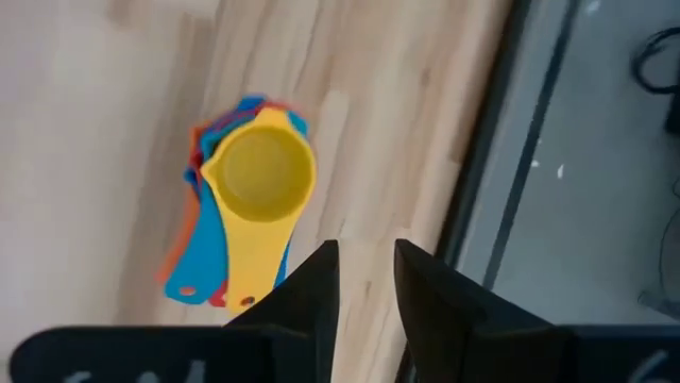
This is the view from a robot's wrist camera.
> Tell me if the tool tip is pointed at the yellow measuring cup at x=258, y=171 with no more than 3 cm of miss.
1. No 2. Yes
1
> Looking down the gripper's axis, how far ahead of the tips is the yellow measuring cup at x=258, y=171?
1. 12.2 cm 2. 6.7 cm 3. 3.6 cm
1
